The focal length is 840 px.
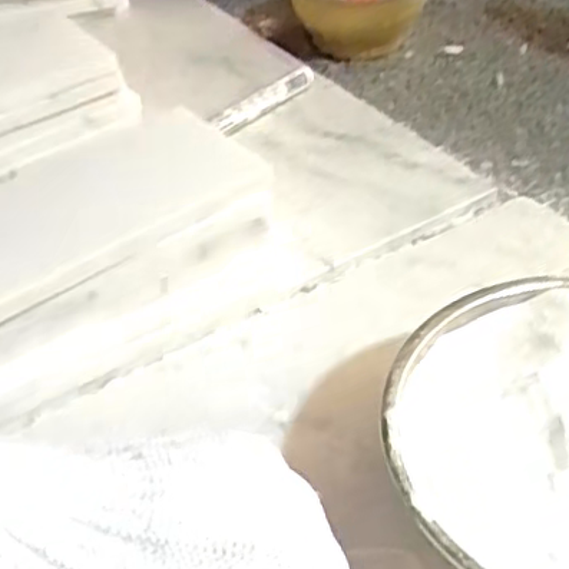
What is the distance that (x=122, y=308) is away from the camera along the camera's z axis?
14.60 inches

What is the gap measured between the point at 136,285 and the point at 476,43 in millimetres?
366

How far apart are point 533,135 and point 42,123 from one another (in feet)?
0.965

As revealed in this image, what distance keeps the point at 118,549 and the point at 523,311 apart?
0.198m

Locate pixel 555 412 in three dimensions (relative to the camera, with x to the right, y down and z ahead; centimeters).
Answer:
(9.3, 4.4, 28.9)

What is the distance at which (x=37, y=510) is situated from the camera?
0.631 ft

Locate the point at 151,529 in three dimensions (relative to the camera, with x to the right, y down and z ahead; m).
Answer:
(-0.031, 0.057, 0.192)

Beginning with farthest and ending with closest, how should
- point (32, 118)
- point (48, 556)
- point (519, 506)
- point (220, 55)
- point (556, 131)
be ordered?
point (220, 55) → point (556, 131) → point (32, 118) → point (519, 506) → point (48, 556)

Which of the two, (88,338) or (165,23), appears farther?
(165,23)

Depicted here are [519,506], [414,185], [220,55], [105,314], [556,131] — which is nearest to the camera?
[519,506]

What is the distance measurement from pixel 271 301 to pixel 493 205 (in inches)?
5.57

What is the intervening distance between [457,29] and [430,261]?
281 mm

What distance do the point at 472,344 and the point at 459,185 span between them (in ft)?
0.582

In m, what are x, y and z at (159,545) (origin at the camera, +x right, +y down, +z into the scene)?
(-0.028, 0.059, 0.190)

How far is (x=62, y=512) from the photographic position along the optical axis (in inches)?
7.63

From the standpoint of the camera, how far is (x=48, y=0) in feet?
2.031

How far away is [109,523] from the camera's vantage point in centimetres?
19.3

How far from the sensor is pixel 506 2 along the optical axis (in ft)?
2.187

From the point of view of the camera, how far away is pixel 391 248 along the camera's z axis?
439 millimetres

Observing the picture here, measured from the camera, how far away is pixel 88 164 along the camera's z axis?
0.421m

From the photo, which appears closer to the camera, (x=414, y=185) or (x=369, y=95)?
(x=414, y=185)

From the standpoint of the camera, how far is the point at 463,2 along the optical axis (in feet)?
2.184

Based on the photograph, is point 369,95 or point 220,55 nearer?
point 369,95
